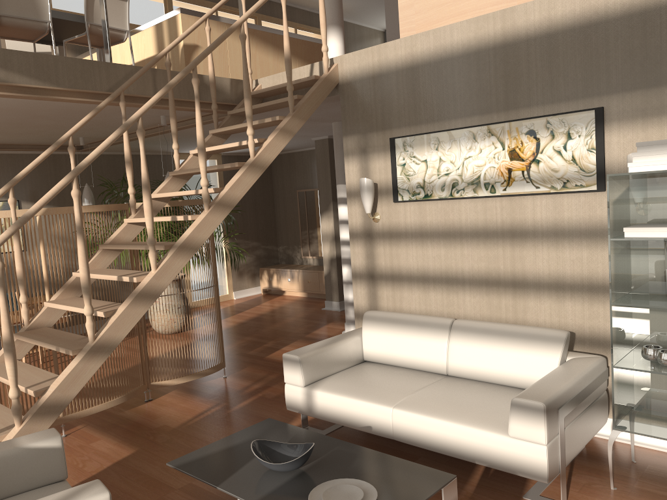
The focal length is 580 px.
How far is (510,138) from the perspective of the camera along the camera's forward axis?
12.3 feet

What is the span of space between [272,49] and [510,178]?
13.5 feet

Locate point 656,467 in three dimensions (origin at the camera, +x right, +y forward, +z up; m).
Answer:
(1.76, 3.14, -1.18)

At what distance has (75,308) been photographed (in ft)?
11.6

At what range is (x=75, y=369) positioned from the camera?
10.2ft

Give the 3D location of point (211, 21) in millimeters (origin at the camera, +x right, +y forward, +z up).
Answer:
(-1320, 6242, 2467)

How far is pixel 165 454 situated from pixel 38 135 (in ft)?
14.0

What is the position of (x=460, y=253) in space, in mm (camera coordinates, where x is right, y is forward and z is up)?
(900, 4101, -25)

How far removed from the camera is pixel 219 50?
6.32 meters

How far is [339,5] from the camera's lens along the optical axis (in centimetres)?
627

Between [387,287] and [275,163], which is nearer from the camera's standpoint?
[387,287]

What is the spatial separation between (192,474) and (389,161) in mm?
2646

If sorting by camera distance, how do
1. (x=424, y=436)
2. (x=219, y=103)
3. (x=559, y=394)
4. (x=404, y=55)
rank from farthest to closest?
1. (x=219, y=103)
2. (x=404, y=55)
3. (x=424, y=436)
4. (x=559, y=394)

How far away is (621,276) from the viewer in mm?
2966

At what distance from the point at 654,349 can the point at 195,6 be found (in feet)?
27.2

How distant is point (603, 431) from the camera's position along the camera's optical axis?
3563 mm

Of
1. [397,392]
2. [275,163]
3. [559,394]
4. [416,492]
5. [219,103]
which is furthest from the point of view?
[275,163]

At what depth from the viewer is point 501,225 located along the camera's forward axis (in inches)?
152

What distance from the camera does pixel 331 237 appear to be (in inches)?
314

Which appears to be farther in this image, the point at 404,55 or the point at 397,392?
the point at 404,55

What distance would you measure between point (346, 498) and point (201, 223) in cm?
196

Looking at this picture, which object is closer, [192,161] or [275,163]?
[192,161]

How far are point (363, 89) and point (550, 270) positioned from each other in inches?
77.9
